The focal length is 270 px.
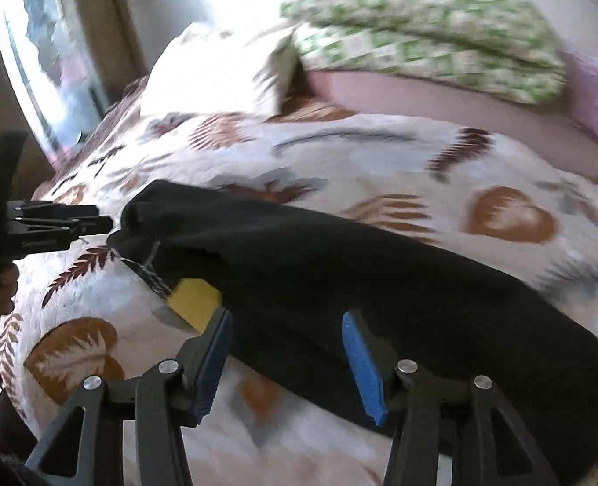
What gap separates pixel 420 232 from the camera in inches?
10.29

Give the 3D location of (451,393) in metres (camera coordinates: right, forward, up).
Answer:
(0.048, 0.065, -0.046)

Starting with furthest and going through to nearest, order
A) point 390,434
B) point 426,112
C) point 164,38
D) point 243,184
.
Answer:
1. point 164,38
2. point 426,112
3. point 243,184
4. point 390,434

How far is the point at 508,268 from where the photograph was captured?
21.7 centimetres

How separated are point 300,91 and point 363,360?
1.858ft

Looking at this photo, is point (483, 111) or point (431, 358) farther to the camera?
point (483, 111)

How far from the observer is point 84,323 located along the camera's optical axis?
0.213 metres

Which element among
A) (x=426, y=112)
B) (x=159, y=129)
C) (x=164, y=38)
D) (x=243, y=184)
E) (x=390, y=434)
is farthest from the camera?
(x=164, y=38)

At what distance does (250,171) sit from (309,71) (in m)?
0.295

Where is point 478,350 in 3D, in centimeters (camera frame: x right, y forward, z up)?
(12.9, 15.0, -7.6)

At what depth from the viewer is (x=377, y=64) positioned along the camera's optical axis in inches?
14.65

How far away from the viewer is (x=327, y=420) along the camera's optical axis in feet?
0.514

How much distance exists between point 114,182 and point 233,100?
0.275 meters

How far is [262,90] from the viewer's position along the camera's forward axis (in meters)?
0.448

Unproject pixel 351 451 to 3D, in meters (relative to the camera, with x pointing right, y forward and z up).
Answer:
(0.037, 0.139, -0.139)

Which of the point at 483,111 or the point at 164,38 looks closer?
the point at 483,111

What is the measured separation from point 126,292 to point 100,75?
108.3 cm

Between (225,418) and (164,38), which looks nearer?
(225,418)

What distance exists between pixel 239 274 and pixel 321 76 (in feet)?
1.496

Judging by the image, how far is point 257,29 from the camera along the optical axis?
0.481 m

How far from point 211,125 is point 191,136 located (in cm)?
4.6

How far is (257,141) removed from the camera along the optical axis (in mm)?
422

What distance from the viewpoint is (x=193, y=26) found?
0.560 m
